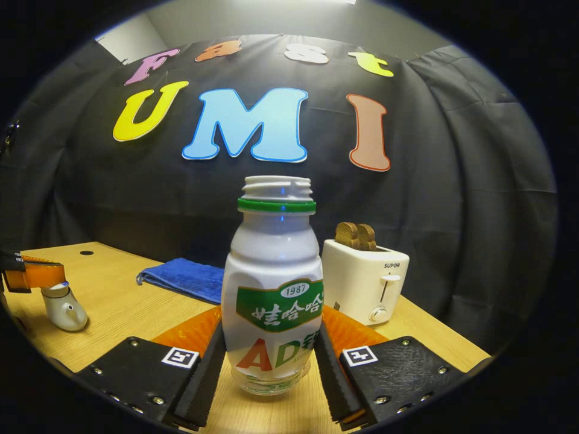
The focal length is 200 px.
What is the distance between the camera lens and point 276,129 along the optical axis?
0.462 metres

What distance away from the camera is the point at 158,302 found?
0.278 meters

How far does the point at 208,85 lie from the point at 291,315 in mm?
712

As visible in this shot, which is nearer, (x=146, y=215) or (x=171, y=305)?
(x=171, y=305)

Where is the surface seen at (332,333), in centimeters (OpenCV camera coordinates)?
(2.7, 7.5, 9.0)

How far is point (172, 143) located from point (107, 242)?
47.2cm

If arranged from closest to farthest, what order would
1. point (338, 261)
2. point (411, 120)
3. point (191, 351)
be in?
1. point (191, 351)
2. point (338, 261)
3. point (411, 120)

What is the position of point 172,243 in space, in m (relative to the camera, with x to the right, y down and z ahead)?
(-0.336, 0.085, 0.476)

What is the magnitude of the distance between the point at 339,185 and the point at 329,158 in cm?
8.4

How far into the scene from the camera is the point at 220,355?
0.256 feet

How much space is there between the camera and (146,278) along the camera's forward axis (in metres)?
0.336

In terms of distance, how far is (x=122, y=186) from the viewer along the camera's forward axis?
439 mm

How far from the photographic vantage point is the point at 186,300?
321 mm

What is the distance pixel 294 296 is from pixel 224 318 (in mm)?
44

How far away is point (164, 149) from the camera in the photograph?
44.3 centimetres

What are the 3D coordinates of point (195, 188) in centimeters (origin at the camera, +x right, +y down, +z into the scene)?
(-24.6, -8.8, 46.2)

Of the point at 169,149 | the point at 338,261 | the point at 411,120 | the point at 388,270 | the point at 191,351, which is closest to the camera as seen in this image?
the point at 191,351

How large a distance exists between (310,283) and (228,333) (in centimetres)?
5.8

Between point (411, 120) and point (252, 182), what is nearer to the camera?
point (252, 182)

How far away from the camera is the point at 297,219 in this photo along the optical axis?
0.282ft

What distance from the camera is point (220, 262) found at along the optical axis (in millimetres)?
491

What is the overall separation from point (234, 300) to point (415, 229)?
0.580 m
